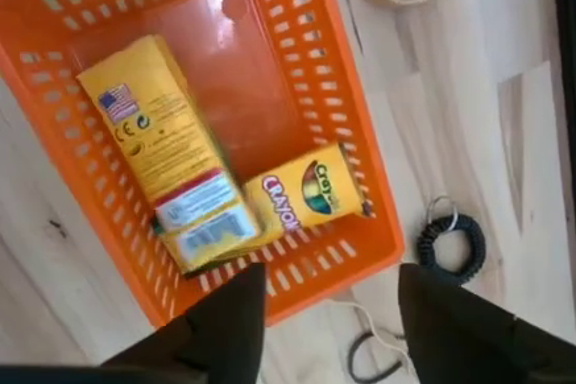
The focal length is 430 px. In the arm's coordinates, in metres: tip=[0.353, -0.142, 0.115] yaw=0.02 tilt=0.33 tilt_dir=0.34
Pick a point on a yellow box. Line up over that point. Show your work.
Yellow box: at (136, 86)
Where the gripper would land: (254, 197)
Error right in the picture ≈ -0.047 m
Error up in the picture ≈ 0.048 m
Picture right, in the arm's axes = (cos(yaw), sin(yaw)) = (cos(0.02), sin(0.02)) = (1.000, 0.020)
Picture up, in the arm's axes = (-sin(yaw), cos(yaw)) = (-0.020, 1.000)
Move = error right · picture right + error up · picture up = -0.047 · (1.000, 0.020) + 0.048 · (-0.020, 1.000) = (-0.048, 0.047) m
Goal = tip + move = (0.353, -0.142) + (-0.048, 0.047) = (0.305, -0.095) m
Length of the move = √((-0.048)² + 0.047²) = 0.067 m
Lined up already (within 0.02 m)? 0.067 ≥ 0.02, so no
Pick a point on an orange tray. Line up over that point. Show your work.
Orange tray: at (247, 21)
Where the gripper would land: (254, 197)
Error right in the picture ≈ 0.005 m
Error up in the picture ≈ 0.078 m
Picture right, in the arm's axes = (cos(yaw), sin(yaw)) = (cos(0.02), sin(0.02)) = (1.000, 0.020)
Picture up, in the arm's axes = (-sin(yaw), cos(yaw)) = (-0.020, 1.000)
Move = error right · picture right + error up · picture up = 0.005 · (1.000, 0.020) + 0.078 · (-0.020, 1.000) = (0.003, 0.078) m
Goal = tip + move = (0.353, -0.142) + (0.003, 0.078) = (0.356, -0.064) m
Length of the move = √(0.003² + 0.078²) = 0.078 m
Lined up already (within 0.02 m)? 0.078 ≥ 0.02, so no
